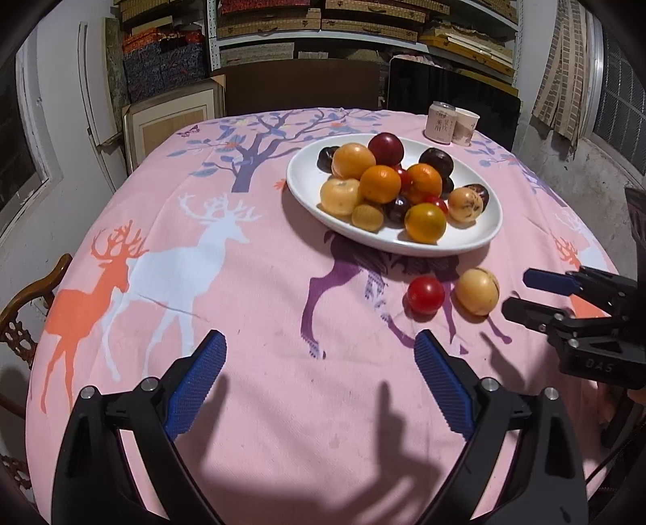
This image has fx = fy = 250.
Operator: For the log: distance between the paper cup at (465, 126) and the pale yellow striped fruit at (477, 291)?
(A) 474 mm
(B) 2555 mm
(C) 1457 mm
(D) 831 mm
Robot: A
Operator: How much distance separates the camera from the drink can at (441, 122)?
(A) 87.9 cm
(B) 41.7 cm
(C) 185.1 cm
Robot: B
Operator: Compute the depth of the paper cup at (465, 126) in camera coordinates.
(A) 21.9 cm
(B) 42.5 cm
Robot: B
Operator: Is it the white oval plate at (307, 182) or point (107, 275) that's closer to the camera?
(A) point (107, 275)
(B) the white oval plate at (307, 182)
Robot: A
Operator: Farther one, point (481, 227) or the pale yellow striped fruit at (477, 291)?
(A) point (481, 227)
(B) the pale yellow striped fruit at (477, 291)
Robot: A
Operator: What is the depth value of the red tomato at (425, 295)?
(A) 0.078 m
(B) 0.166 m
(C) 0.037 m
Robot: B
